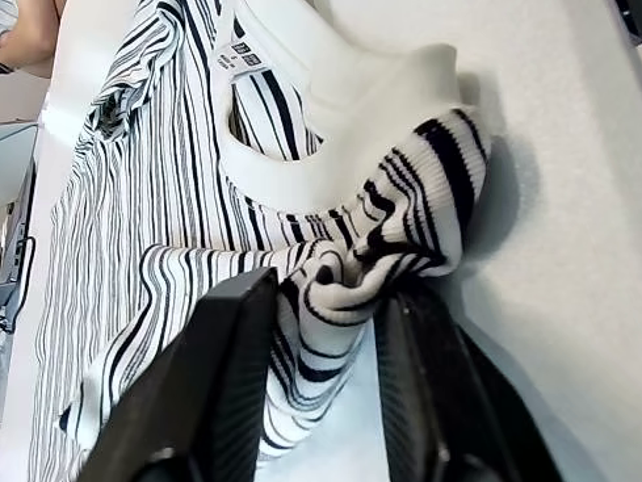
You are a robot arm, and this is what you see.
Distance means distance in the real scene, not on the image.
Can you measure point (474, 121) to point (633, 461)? 6.5 cm
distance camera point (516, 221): 8.2 cm
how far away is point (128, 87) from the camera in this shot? 28.2 cm
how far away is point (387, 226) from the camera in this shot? 8.1 cm
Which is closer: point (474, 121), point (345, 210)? point (474, 121)
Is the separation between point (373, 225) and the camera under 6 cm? nope
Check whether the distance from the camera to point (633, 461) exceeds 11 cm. nope
